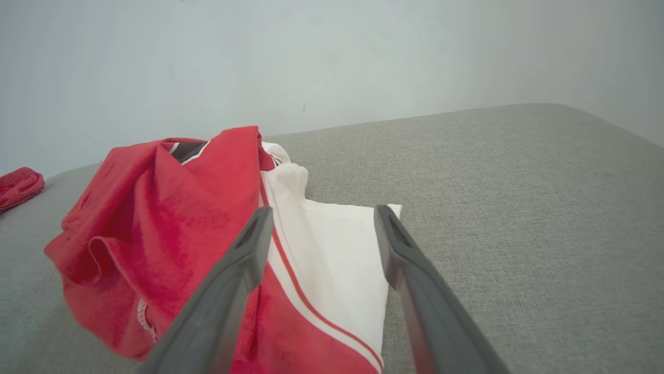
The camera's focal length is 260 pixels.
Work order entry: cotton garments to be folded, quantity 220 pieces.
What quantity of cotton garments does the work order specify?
The work order specifies 220 pieces.

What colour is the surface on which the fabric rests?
Grey.

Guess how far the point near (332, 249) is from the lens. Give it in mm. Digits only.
199

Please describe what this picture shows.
The picture shows crumpled fabric lying on a grey surface in front of a pale wall, with the two fingers of a gripper extending into the foreground.

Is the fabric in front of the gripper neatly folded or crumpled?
The fabric is crumpled.

